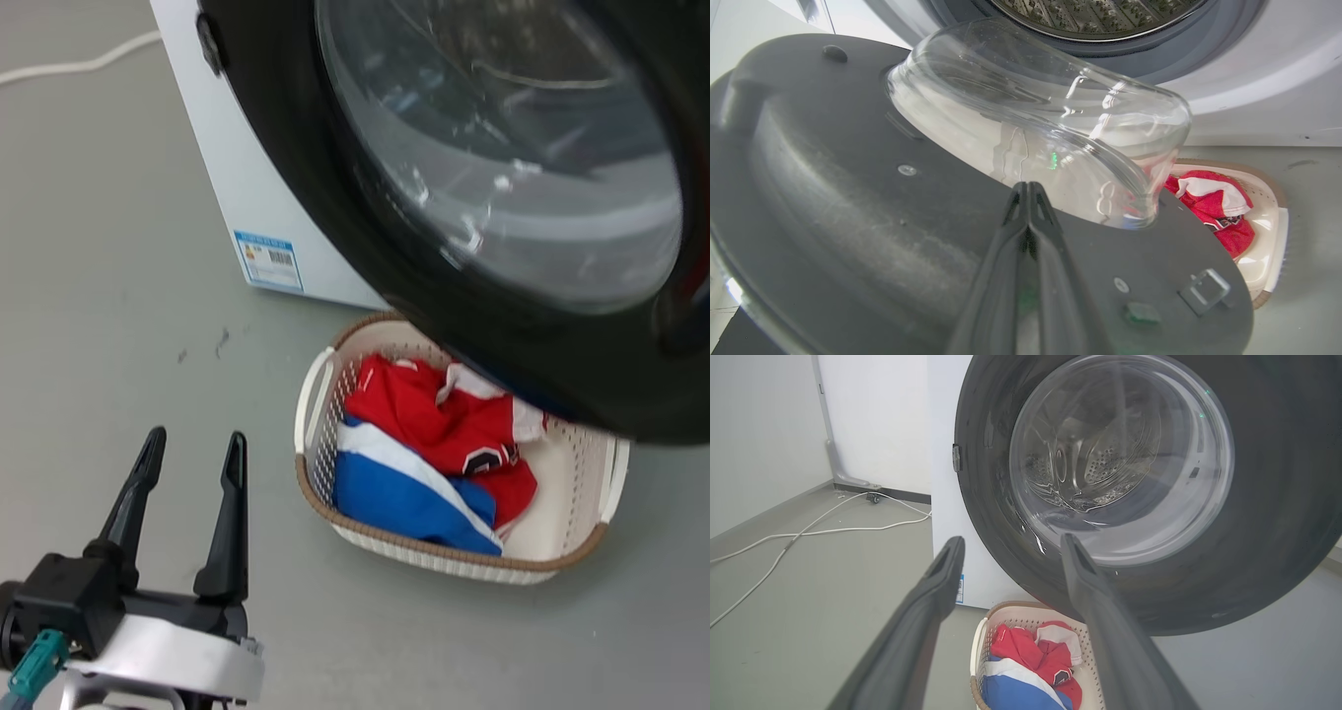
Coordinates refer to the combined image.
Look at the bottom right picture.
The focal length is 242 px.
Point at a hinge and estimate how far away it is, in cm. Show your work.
Location: (956, 458)
Edge pixels: (955, 443), (958, 472)
Apparent size = sqrt((958 - 955)^2 + (472 - 443)^2) = 29 px
Real size: about 4.8 cm
Depth = focal length * real size / apparent size = 242 * 4.8 / 29 = 40.1 cm
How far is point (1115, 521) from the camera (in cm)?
51.7
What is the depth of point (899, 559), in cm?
84.4
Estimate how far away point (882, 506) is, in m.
1.12
